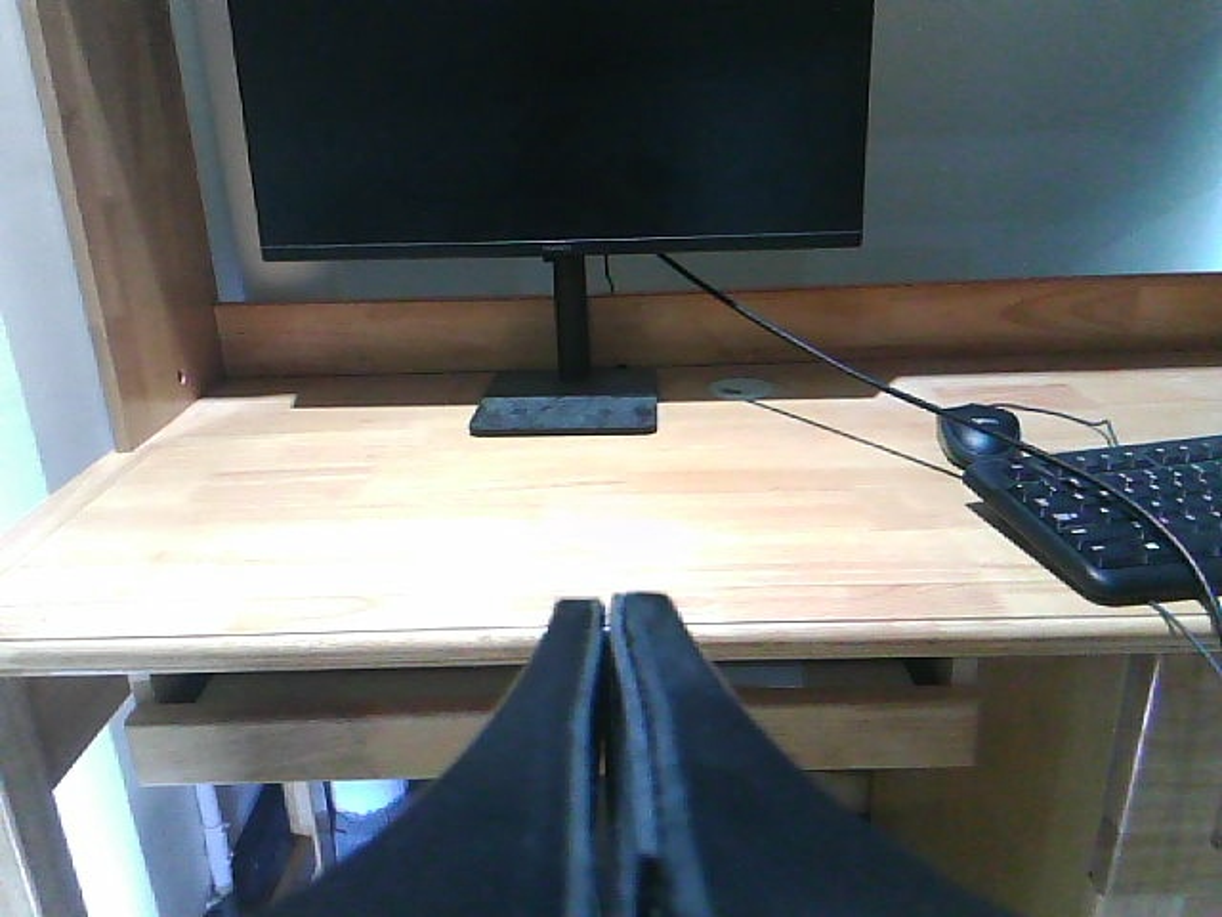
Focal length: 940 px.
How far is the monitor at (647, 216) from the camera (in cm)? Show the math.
Physical size ~ 56.0 cm
Edge pixels: (256, 216), (862, 216)
Size in pixels = 862 - 256 = 606 px
Distance from the camera = focal length * physical size / size in pixels = 940 * 56.0 / 606 = 86.9 cm
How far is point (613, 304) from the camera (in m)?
1.033
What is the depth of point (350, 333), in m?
1.027
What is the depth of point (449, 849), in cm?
6.5
